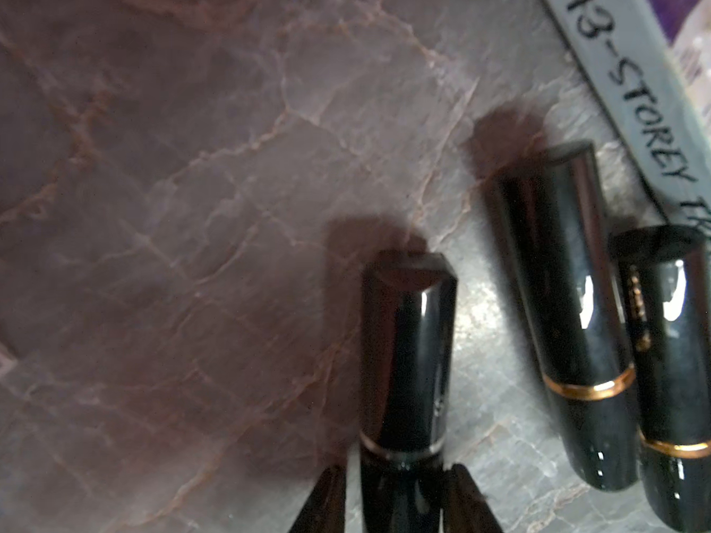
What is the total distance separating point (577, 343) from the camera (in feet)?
0.236

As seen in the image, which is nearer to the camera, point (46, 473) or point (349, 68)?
point (349, 68)

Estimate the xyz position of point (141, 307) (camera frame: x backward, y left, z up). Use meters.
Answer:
(-0.085, 0.047, -0.009)

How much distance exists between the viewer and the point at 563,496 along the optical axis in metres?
0.103

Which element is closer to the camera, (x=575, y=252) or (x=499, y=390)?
(x=575, y=252)

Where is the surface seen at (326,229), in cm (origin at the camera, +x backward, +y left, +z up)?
(-8.2, 0.6, 0.8)

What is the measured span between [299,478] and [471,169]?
3.42 inches

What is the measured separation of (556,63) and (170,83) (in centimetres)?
7.9

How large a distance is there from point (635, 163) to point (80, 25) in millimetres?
118

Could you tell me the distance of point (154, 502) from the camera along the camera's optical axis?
0.097m

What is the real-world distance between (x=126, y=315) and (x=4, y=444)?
43mm

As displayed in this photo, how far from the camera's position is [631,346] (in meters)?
0.076

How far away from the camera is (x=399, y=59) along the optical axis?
0.074 meters

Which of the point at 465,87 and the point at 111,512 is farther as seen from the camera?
the point at 111,512

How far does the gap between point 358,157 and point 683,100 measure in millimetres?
61

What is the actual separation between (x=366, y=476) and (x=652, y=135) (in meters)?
0.093

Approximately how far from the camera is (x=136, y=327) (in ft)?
0.282

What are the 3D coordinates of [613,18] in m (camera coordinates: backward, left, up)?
(-0.060, -0.046, 0.041)

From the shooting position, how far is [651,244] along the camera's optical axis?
0.073 meters

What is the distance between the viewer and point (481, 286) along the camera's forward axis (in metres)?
0.086

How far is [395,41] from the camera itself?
0.240 ft
